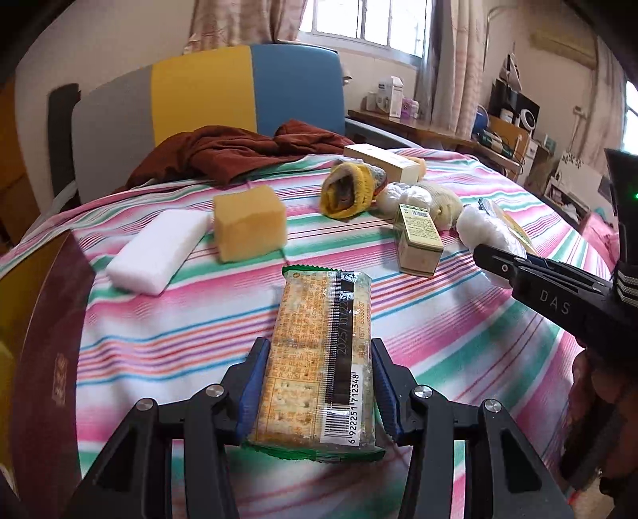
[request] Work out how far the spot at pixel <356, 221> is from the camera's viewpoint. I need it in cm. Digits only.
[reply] 24.5
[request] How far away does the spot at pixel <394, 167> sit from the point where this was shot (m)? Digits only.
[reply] 0.266
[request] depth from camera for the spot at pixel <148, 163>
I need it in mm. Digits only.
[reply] 305
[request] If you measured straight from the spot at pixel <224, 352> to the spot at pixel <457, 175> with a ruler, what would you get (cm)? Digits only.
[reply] 52.2
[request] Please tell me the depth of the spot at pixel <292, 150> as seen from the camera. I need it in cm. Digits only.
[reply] 34.7
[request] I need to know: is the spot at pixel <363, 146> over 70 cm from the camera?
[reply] No
